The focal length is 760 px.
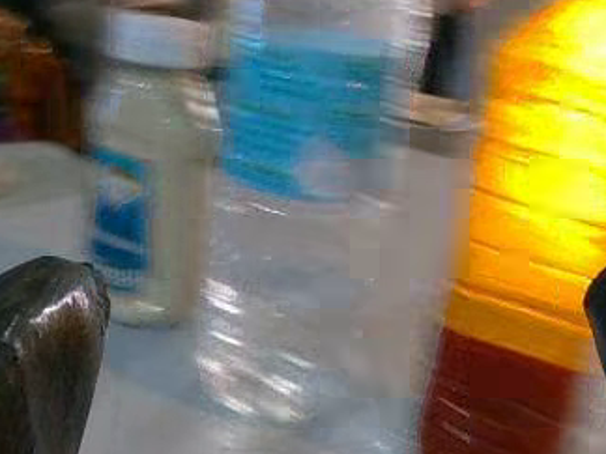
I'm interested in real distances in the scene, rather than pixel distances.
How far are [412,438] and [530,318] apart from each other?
8.3 centimetres

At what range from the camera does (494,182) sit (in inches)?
8.97

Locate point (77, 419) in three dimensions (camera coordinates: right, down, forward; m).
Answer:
(-0.026, 0.023, 0.088)

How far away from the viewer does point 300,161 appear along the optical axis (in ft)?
0.809

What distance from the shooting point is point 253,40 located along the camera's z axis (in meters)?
0.237

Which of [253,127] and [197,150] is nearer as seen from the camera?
[253,127]

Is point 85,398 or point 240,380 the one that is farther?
point 240,380

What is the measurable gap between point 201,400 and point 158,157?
0.101 metres

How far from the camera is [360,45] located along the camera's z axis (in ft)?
0.777

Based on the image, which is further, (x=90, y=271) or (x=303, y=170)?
(x=303, y=170)

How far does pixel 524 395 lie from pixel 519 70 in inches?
3.86

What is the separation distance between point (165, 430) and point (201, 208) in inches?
4.16

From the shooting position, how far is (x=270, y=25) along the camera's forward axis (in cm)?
23.5

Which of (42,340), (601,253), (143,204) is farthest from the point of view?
(143,204)

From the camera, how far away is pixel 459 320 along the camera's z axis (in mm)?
241

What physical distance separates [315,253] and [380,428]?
80mm

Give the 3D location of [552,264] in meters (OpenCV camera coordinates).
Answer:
(0.073, 0.011, 0.225)

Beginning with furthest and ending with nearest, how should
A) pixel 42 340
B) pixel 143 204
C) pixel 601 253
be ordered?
pixel 143 204
pixel 601 253
pixel 42 340

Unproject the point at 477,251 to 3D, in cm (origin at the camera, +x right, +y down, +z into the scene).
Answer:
(5.3, 0.7, 23.4)

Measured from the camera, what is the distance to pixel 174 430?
274 mm

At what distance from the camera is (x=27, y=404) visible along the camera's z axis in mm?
72

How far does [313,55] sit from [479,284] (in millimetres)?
87

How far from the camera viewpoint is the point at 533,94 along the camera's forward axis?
219 mm
